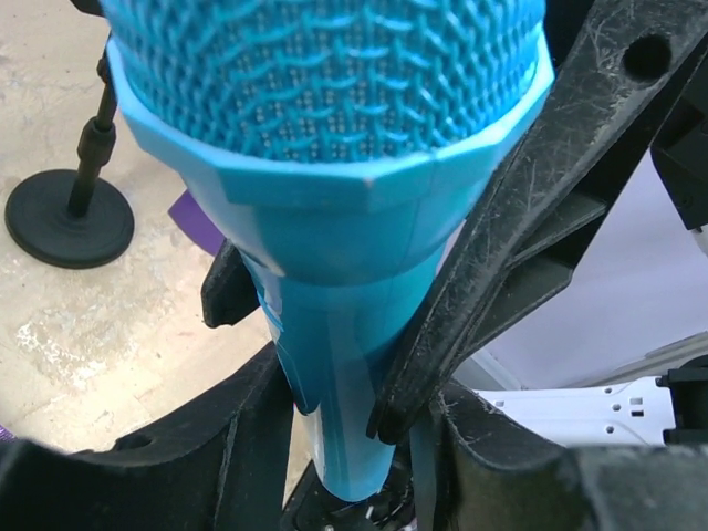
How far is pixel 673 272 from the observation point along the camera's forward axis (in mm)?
559

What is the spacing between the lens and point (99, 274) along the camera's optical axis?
481 mm

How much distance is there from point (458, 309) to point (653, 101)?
0.057m

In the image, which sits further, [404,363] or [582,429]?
[582,429]

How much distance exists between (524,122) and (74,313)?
487mm

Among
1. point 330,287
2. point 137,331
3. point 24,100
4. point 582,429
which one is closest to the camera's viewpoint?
point 330,287

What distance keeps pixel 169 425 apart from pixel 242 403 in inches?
0.58

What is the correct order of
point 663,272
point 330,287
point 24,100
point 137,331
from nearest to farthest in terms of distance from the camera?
point 330,287 → point 137,331 → point 24,100 → point 663,272

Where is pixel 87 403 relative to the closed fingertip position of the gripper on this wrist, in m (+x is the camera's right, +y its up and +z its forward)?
(-0.232, -0.095, 0.276)

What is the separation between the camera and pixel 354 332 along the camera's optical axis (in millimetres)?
83

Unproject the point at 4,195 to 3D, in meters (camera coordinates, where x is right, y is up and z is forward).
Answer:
(-0.332, 0.067, 0.466)

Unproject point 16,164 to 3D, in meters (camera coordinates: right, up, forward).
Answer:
(-0.336, 0.101, 0.486)

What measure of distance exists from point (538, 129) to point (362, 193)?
4.3cm

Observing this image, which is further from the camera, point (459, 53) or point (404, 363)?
point (404, 363)

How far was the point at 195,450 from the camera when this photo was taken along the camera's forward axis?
6.7cm

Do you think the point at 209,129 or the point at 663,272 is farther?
the point at 663,272

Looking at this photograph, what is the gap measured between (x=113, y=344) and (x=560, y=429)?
0.400 m

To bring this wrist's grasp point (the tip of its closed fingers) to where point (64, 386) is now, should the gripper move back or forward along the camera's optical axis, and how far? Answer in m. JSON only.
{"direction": "forward", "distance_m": 0.272}

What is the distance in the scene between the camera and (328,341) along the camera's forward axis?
0.280 ft

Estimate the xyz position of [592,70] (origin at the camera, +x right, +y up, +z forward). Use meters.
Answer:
(0.040, 0.033, 0.078)

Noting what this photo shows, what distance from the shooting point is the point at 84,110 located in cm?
55.9

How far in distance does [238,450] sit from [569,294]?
2.105 ft

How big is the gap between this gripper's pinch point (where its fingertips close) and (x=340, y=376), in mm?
52

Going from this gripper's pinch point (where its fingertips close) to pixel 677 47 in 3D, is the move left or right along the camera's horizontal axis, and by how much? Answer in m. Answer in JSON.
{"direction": "right", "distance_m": 0.054}

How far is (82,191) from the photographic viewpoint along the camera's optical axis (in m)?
0.447

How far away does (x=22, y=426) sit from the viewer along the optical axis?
15.39 inches

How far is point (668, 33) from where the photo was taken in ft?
0.245
